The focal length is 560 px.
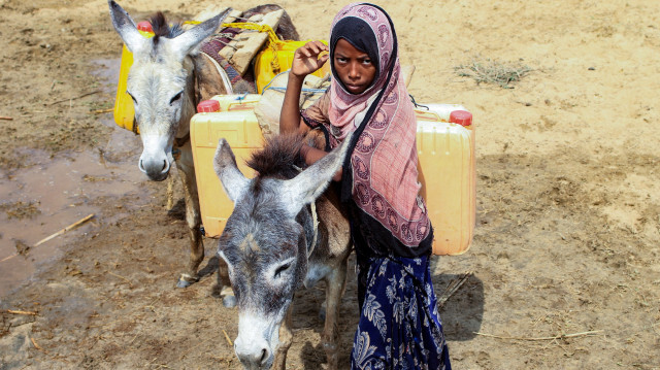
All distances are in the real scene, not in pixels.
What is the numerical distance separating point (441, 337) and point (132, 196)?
4299mm

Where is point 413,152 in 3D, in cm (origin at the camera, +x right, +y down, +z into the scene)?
(40, -16, 268)

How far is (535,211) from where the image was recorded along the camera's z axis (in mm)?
5316

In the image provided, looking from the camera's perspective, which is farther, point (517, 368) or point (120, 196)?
point (120, 196)

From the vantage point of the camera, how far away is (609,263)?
4.56m

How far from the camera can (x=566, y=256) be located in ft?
15.4

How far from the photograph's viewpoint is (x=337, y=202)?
2947mm

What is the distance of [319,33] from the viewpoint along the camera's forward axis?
32.5 feet

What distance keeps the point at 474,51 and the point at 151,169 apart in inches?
251

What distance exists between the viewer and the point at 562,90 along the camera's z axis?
7.36 metres

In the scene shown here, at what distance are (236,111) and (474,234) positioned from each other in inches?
106

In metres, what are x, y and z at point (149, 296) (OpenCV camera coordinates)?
(-1.48, 0.91, 4.57)

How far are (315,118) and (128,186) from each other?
4.06m

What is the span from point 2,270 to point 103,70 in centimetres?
558

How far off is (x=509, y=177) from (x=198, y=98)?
3407mm

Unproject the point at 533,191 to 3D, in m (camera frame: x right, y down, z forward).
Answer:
(2.05, 0.06, 5.63)

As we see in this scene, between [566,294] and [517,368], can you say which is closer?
[517,368]

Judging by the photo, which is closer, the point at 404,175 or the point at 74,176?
the point at 404,175

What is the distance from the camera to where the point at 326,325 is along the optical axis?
3.21m

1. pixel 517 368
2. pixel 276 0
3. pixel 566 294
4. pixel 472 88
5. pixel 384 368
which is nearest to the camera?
pixel 384 368

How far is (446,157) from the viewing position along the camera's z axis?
118 inches

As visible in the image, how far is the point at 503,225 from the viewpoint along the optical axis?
5.18 m

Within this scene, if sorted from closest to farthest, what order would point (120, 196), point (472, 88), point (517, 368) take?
1. point (517, 368)
2. point (120, 196)
3. point (472, 88)
